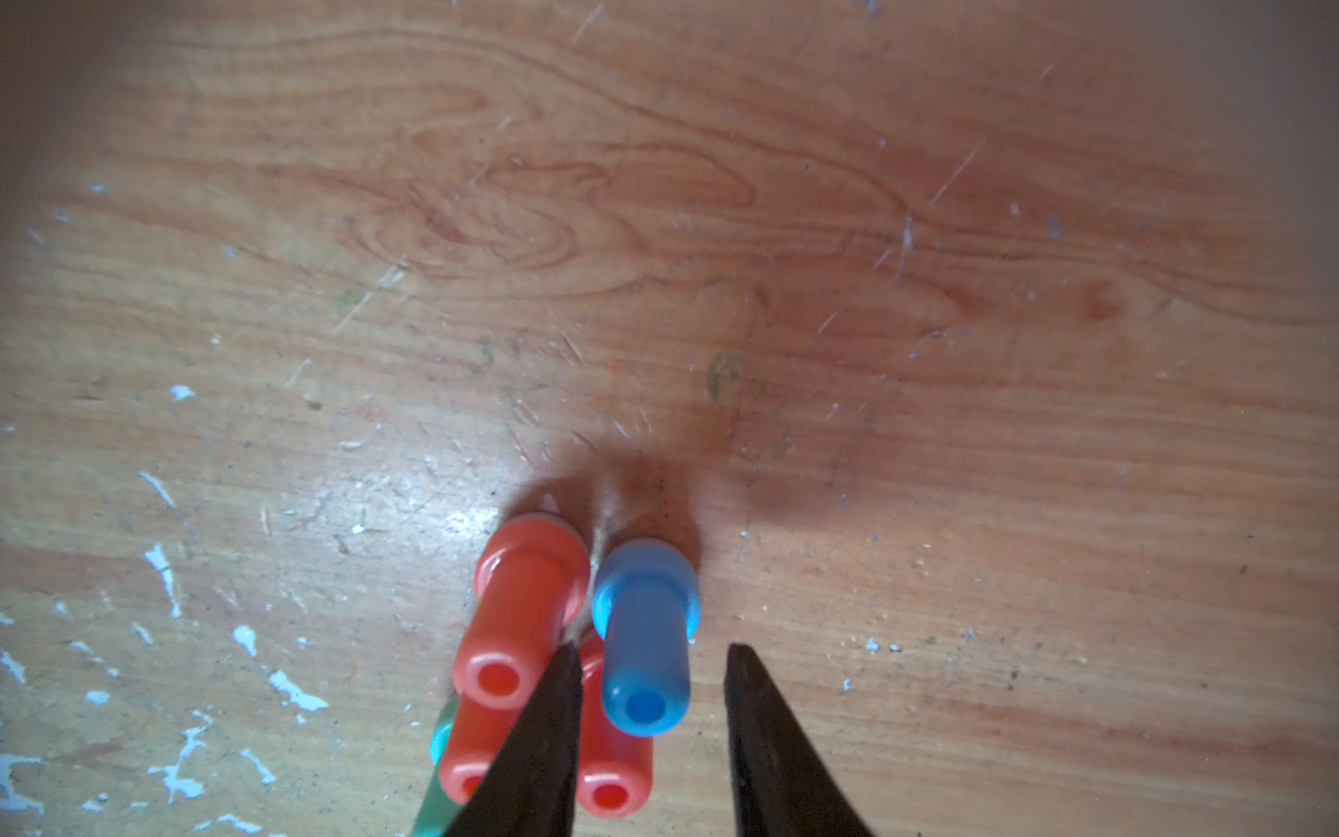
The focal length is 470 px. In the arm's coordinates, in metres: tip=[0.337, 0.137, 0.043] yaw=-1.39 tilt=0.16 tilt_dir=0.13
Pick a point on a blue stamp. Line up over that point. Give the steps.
Blue stamp: pixel (642, 637)
Spot straight below the gripper: (659, 676)
Offset right in the picture ≈ -0.004 m
Offset up in the picture ≈ 0.008 m
Picture right, in the arm's axes = (cos(yaw), sin(yaw)) = (cos(-1.39), sin(-1.39)) = (0.180, -0.984)
Picture up, in the arm's axes = (-sin(yaw), cos(yaw)) = (0.984, 0.180)
Move = offset right · picture right + offset up · picture up = -0.004 · (0.180, -0.984) + 0.008 · (0.984, 0.180) = (0.007, 0.005) m
New position = tip + move = (0.337, 0.137) + (0.007, 0.005) = (0.344, 0.142) m
Distance to move = √(0.007² + 0.005²) = 0.009 m
Lined up before moving (within 0.02 m)? 0.009 < 0.02, so yes
